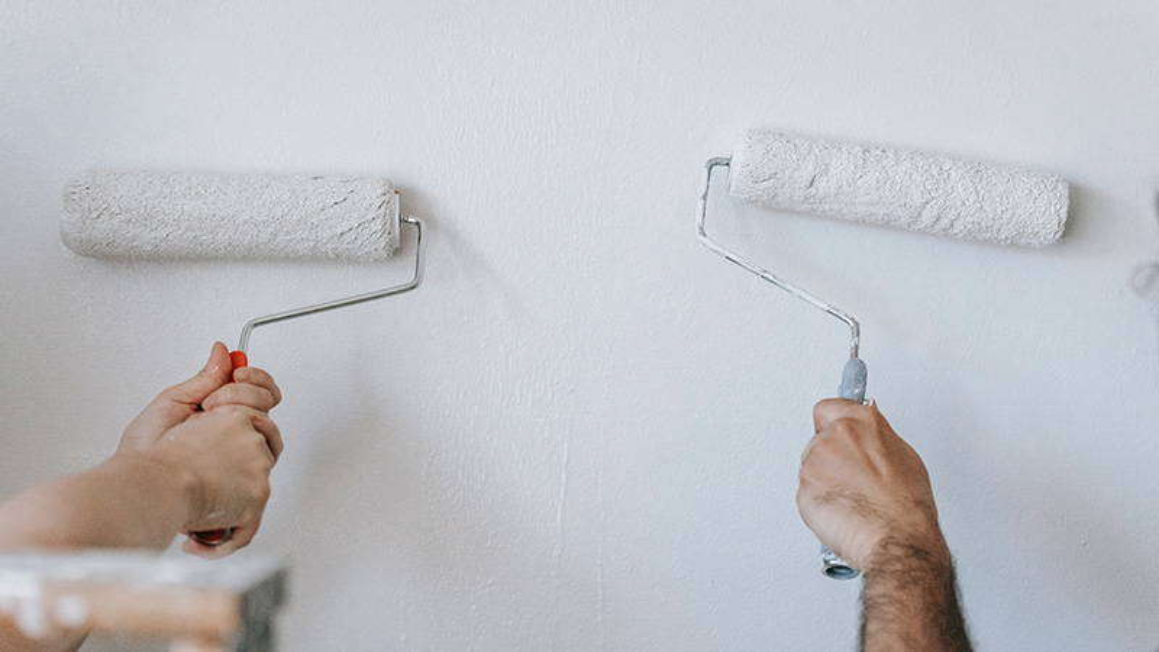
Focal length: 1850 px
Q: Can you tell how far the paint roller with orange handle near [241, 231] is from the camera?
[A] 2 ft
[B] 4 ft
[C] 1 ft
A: B
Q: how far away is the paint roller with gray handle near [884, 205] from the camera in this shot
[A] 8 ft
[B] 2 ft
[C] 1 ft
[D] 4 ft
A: D
